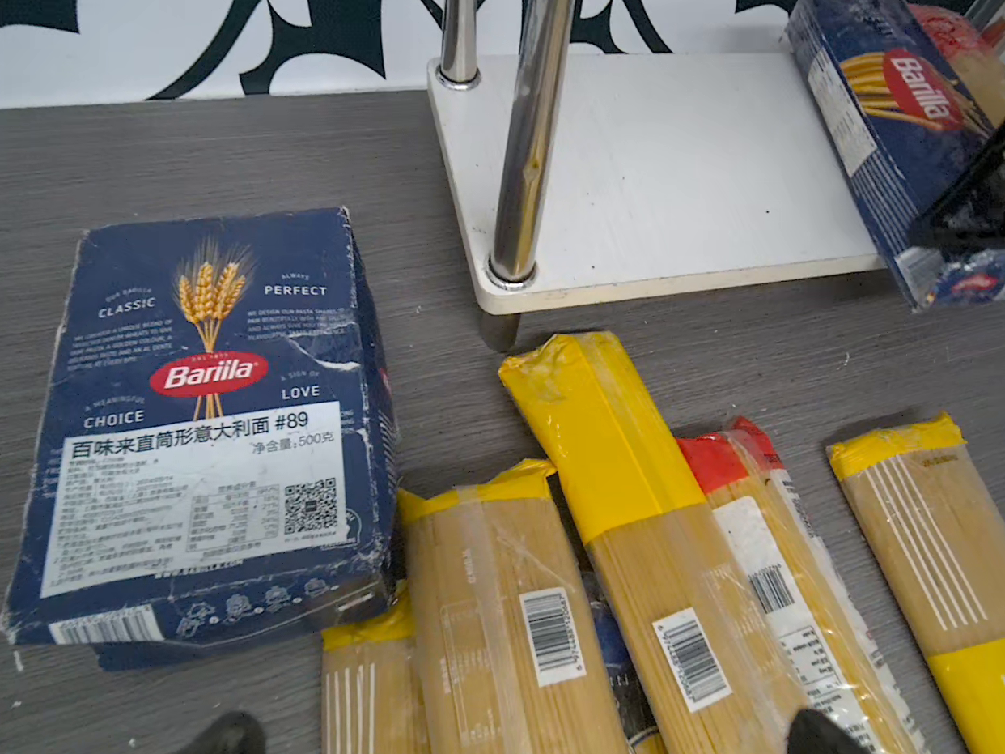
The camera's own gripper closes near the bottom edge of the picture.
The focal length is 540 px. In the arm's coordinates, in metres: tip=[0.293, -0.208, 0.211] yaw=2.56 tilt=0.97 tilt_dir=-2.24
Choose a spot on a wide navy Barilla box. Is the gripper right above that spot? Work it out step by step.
Wide navy Barilla box: pixel (207, 526)
Spot straight below the gripper: (461, 751)
Offset right in the picture: about -0.110 m
Offset up in the picture: about 0.078 m
Picture right, in the arm's axes = (cos(yaw), sin(yaw)) = (cos(2.56), sin(2.56)) = (-0.836, 0.549)
Picture up, in the arm's axes = (-sin(yaw), cos(yaw)) = (-0.549, -0.836)
Move = offset right * picture right + offset up * picture up = -0.110 * (-0.836, 0.549) + 0.078 * (-0.549, -0.836) = (0.049, -0.126) m
New position = tip + move = (0.293, -0.208) + (0.049, -0.126) = (0.342, -0.334) m
Distance to move = sqrt(0.049^2 + (-0.126)^2) = 0.135 m
Lined up (within 0.02 m)? 0.135 >= 0.02, so no
